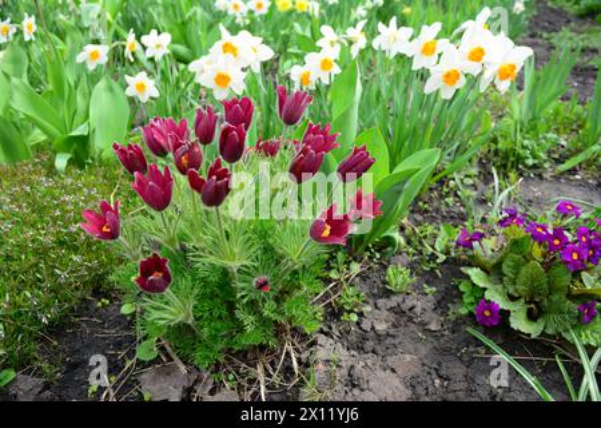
Q: Guess how far the clump of plants at (x=231, y=229) is from the lens.
(A) 84.6 centimetres (B) 22.4 centimetres (C) 43.5 centimetres (D) 11.5 centimetres
A: (A)
Q: how far away is the white daffodil at (x=504, y=63) from the camera in this shot
(A) 98.0 centimetres (B) 65.5 centimetres
A: (A)
Q: Next: the primrose leaf at (x=532, y=281) or the pasque flower cluster, which is closer to the camera?
(A) the pasque flower cluster (B) the primrose leaf
A: (A)
Q: the spot at pixel (x=50, y=162) or the spot at pixel (x=568, y=333) nearer to camera
(A) the spot at pixel (x=50, y=162) (B) the spot at pixel (x=568, y=333)
A: (B)
Q: Is the spot at pixel (x=506, y=195) further away from the camera than the spot at pixel (x=217, y=320)?
(A) Yes (B) No
A: (A)
